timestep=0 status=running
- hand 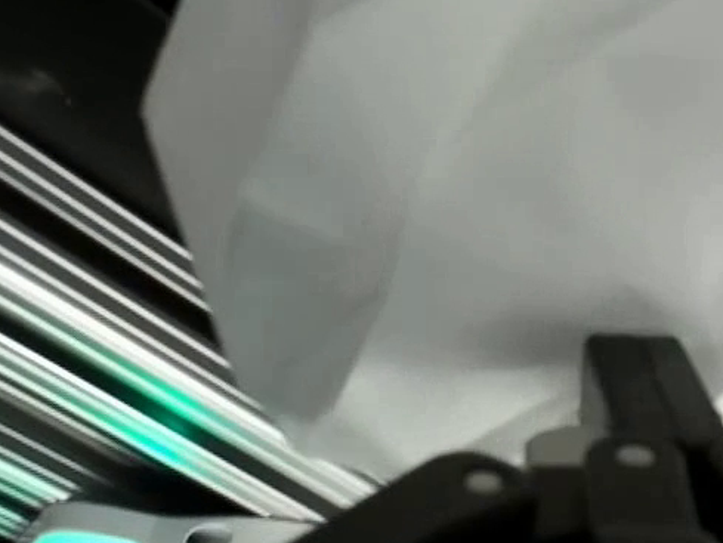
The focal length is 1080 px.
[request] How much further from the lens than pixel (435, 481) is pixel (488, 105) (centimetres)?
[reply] ~4.0 cm.
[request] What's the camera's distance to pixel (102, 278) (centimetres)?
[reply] ~25.7 cm.
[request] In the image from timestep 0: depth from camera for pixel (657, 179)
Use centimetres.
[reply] ~15.7 cm.
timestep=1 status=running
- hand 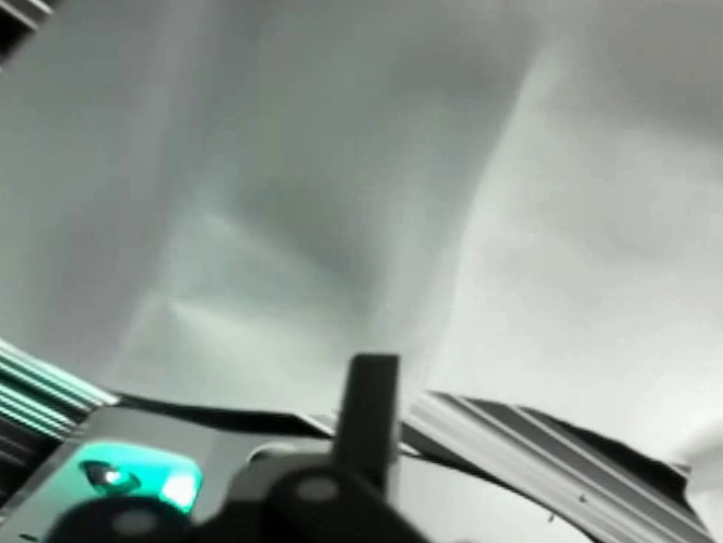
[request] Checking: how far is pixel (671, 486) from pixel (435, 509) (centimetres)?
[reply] ~5.7 cm.
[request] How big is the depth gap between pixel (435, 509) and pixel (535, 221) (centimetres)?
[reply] ~7.7 cm.
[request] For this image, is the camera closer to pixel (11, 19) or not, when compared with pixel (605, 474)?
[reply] Yes.
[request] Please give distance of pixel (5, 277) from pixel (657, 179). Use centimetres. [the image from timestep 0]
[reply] ~15.1 cm.
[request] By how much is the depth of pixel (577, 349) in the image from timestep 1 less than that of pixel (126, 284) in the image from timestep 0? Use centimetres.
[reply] 7.0 cm.
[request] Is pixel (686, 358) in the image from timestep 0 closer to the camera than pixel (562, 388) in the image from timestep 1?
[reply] Yes.
